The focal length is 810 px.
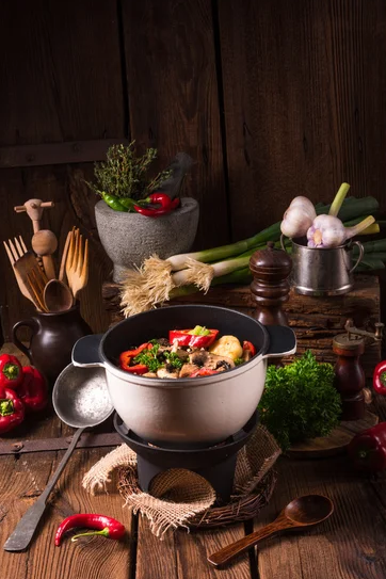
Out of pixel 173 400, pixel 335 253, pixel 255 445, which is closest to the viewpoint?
pixel 173 400

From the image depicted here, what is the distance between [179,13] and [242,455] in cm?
172

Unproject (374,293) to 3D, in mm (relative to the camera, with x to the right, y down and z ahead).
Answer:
(640, 15, 2870)

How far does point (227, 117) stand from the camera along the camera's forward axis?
10.5 ft

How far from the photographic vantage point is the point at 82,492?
7.46ft

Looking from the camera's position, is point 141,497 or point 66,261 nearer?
point 141,497

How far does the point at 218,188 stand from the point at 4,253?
3.00 feet

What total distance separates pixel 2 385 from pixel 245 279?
0.94 m

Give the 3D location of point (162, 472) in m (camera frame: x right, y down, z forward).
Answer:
(-0.08, 0.48, 2.12)

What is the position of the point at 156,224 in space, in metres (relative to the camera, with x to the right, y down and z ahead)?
(-0.13, -0.23, 2.92)

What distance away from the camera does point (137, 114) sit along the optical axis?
3.17m

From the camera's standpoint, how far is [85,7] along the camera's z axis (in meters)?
3.04

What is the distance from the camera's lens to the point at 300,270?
2848 mm

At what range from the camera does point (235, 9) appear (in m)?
3.05

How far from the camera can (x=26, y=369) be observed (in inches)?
111

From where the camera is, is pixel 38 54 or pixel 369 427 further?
pixel 38 54

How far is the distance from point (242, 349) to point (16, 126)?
1488 mm

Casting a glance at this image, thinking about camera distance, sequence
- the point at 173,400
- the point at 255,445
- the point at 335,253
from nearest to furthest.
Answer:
1. the point at 173,400
2. the point at 255,445
3. the point at 335,253

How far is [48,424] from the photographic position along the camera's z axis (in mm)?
2711

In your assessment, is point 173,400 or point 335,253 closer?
point 173,400

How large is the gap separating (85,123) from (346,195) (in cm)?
106

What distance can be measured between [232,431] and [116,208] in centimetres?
119

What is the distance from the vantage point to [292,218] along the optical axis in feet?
9.32
